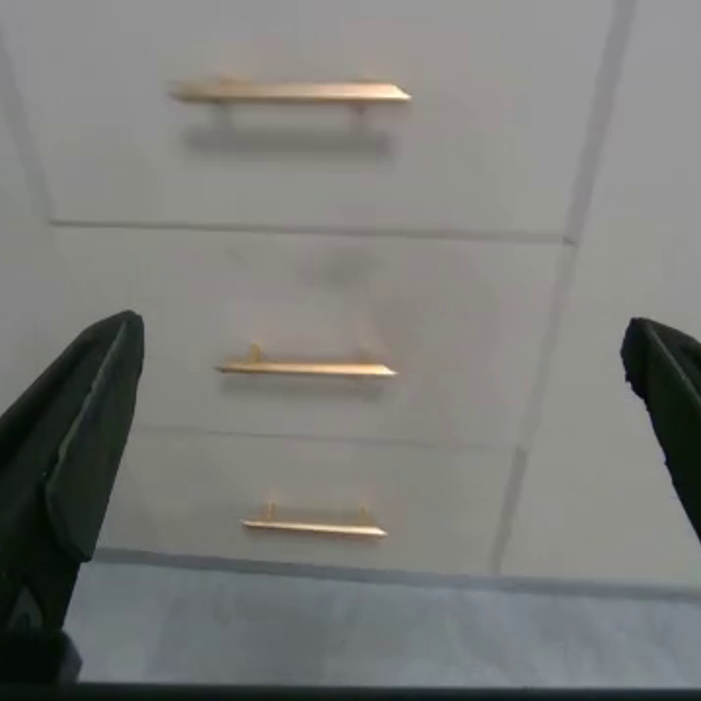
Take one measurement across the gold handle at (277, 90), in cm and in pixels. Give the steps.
Actual span ≈ 15.3 cm
Endpoints: (172, 90), (405, 92)
Apparent span = √((405 - 172)² + (92 - 90)²) = 233 px
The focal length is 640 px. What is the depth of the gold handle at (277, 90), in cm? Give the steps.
Distance from the camera = focal length · actual span / apparent span = 640 · 15.3 / 233 = 42.0 cm
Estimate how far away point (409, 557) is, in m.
0.764
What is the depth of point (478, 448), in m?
0.621
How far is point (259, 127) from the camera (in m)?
0.432
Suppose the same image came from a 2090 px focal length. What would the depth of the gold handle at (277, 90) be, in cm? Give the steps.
Distance from the camera = focal length · actual span / apparent span = 2090 · 15.3 / 233 = 137.2 cm
